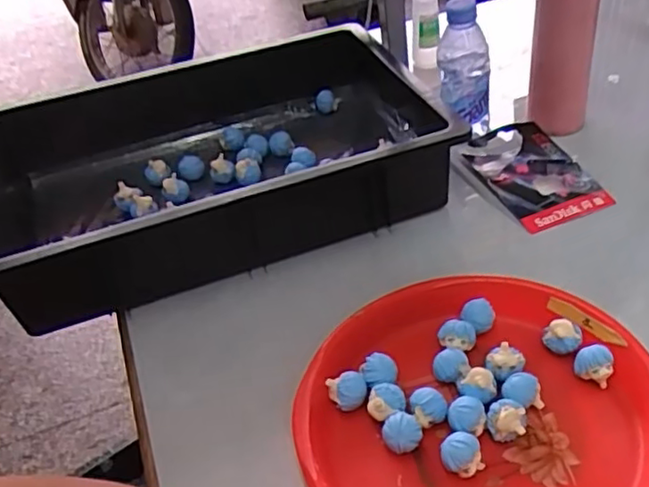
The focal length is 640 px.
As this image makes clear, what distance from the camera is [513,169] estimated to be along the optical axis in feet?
2.134

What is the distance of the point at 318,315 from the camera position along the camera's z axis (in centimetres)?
58.4

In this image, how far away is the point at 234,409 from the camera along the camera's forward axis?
505 mm

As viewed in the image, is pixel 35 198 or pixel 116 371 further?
pixel 116 371

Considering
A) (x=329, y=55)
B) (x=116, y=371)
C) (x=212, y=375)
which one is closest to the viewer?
(x=212, y=375)

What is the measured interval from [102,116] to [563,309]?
556 mm

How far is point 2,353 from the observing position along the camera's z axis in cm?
161.5

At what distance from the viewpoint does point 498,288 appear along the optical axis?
0.510 m

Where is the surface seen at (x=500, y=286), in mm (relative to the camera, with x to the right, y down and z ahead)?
(145, 36, 510)

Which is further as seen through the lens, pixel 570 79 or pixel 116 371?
pixel 116 371

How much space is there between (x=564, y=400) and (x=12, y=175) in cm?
65.5

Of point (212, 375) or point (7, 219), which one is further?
point (7, 219)

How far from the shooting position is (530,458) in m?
0.416

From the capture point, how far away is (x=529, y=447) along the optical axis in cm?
42.3

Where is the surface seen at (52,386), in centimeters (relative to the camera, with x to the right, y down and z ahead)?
(-61.6, 33.0, 149.9)

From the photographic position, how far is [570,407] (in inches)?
17.51

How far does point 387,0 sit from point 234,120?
0.231 metres

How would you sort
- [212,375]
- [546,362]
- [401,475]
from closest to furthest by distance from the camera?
[401,475]
[546,362]
[212,375]

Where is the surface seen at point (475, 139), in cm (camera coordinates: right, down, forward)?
(16.6, -11.3, 69.5)

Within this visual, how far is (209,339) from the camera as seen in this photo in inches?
22.74

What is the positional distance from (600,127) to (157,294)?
517 millimetres

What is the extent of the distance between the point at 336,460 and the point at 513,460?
125 millimetres

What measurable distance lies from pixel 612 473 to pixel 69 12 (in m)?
2.622
